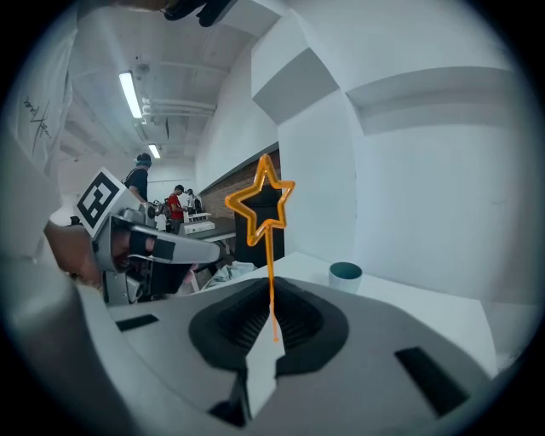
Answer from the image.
For the point at (378, 253) and the point at (181, 268), how much farther from the camera is the first?
approx. 13.2 inches
How much more distant from the viewpoint is the point at (211, 200) than the point at (248, 112)?
approx. 89.6 inches
What's the distance from my viewpoint to the point at (257, 203)?
approx. 37.4 inches
What's the distance from my viewpoint to the point at (206, 176)?
approx. 111.2 inches
How far does the camera sit from the point at (304, 158)?
approx. 21.5 inches
what is distance between the point at (206, 176) and the point at (304, 158)
approx. 116.0 inches
